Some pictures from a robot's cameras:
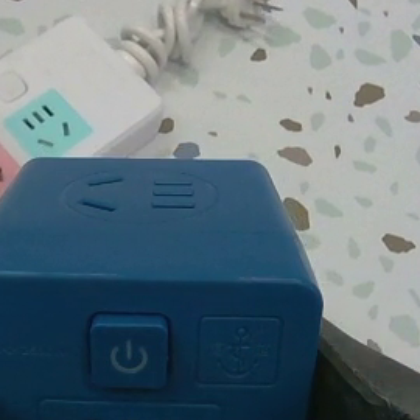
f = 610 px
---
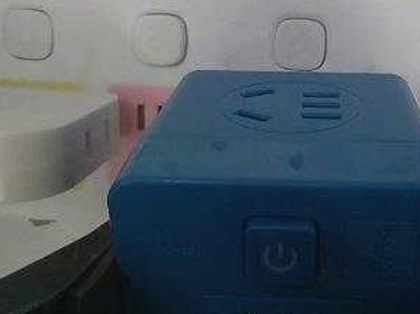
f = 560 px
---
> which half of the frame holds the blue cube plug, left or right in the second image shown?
right
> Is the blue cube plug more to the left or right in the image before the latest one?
left
